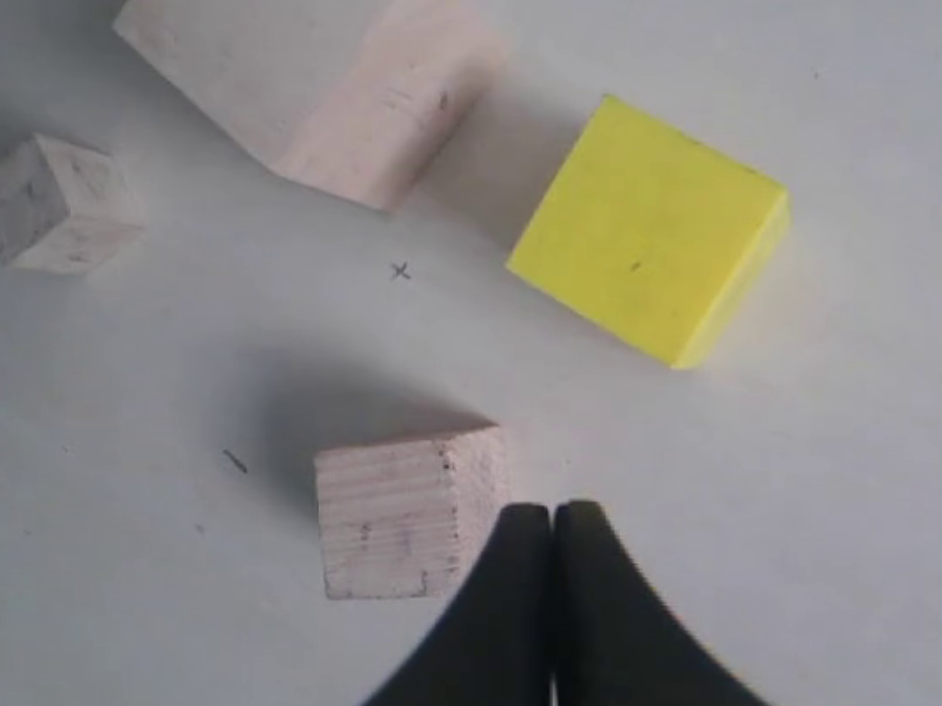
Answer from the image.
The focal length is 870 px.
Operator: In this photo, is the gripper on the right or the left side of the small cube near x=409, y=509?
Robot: right
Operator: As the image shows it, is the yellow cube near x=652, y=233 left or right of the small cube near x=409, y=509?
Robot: right
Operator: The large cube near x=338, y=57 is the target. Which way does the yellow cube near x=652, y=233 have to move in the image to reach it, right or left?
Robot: left
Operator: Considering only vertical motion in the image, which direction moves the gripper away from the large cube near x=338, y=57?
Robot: down
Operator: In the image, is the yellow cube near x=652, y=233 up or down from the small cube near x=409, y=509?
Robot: up
